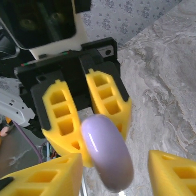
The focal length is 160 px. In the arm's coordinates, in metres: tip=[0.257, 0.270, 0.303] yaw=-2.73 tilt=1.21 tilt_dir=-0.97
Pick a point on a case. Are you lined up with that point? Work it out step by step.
Case: pixel (106, 157)
Where the gripper would land if it went straight down: (115, 158)
Offset right in the image: about 0.001 m
Offset up in the image: about -0.003 m
Image right, in the arm's axes = (cos(yaw), sin(yaw)) = (cos(-2.73), sin(-2.73)) = (-0.916, -0.400)
Image up, in the arm's axes = (-sin(yaw), cos(yaw)) = (0.400, -0.916)
Move = offset right * image right + offset up * image up = 0.001 * (-0.916, -0.400) + (-0.003) * (0.400, -0.916) = (-0.002, 0.002) m
Target = tip + move = (0.257, 0.270) + (-0.002, 0.002) = (0.255, 0.272) m
Distance to move = sqrt((-0.002)^2 + 0.002^2) = 0.003 m
Lined up (within 0.02 m)? 0.003 < 0.02, so yes
